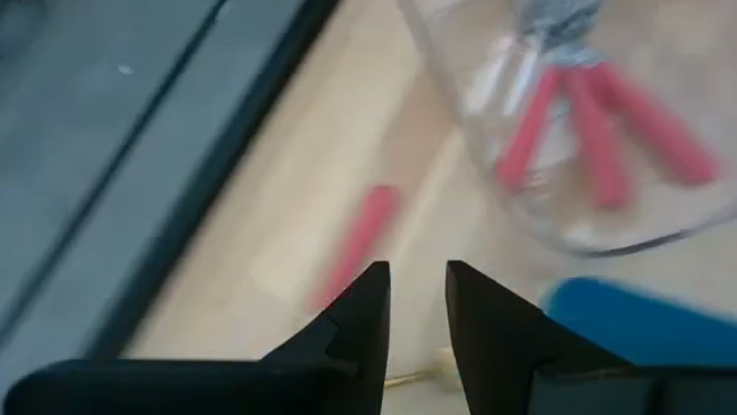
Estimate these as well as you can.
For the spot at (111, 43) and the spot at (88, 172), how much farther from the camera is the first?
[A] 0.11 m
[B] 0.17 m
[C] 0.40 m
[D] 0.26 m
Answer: [D] 0.26 m
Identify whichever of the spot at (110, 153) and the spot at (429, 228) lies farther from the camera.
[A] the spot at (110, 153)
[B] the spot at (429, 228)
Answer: [A] the spot at (110, 153)
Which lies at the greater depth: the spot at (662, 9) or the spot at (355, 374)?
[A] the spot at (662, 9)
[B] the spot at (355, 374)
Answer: [A] the spot at (662, 9)
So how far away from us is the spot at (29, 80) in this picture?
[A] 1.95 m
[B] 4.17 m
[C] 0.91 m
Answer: [A] 1.95 m
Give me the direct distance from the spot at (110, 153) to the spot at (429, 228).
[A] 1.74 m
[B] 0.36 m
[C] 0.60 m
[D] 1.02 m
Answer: [A] 1.74 m
